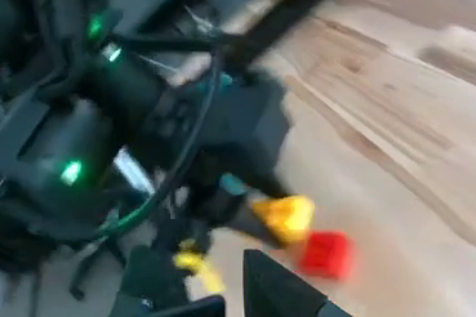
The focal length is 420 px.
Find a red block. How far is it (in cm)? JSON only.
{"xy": [328, 246], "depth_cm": 32.7}
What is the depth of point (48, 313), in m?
2.32
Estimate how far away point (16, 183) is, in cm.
21.4
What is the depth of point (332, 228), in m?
0.35
